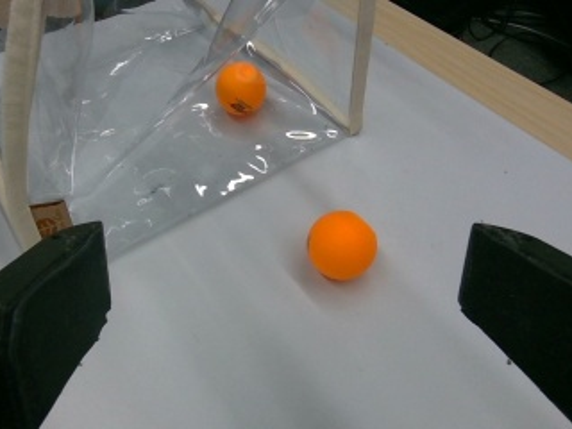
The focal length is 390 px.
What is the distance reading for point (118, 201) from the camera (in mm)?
261

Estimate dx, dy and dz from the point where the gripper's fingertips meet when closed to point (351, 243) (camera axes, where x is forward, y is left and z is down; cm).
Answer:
(10.1, -3.6, 1.0)

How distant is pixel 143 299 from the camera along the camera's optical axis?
0.733 feet

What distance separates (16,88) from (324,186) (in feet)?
0.632

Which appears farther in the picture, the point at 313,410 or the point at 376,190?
the point at 376,190

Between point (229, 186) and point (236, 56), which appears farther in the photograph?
point (236, 56)

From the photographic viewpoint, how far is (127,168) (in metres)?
0.278

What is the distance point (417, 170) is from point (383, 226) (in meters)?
0.059

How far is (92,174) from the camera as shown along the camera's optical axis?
272 millimetres

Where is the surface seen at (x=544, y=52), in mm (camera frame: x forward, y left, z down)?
(1499, -938, -592)

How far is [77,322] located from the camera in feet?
0.228

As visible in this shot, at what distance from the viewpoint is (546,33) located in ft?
5.035

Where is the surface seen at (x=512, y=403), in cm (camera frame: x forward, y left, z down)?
(20.8, -11.5, 9.6)

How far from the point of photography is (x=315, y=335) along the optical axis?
220 mm

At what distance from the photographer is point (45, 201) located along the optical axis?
19.5 centimetres

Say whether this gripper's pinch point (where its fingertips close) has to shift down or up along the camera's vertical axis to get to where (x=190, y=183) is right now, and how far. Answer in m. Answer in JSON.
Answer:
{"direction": "up", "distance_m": 0.029}

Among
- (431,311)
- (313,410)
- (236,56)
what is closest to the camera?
(313,410)

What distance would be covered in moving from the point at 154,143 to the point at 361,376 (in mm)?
216

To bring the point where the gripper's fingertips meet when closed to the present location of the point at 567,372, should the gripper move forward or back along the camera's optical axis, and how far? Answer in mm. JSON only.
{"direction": "back", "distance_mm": 41}

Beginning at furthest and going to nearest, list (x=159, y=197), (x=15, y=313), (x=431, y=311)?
(x=159, y=197)
(x=431, y=311)
(x=15, y=313)

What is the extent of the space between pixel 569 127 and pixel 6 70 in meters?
0.421

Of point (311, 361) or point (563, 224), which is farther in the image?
point (563, 224)

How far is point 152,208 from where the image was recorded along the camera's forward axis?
260 mm

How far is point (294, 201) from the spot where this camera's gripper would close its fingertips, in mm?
160

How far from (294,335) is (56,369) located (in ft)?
0.548

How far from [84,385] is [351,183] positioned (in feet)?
0.685

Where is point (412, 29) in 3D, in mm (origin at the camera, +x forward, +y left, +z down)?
(442, -138, -205)
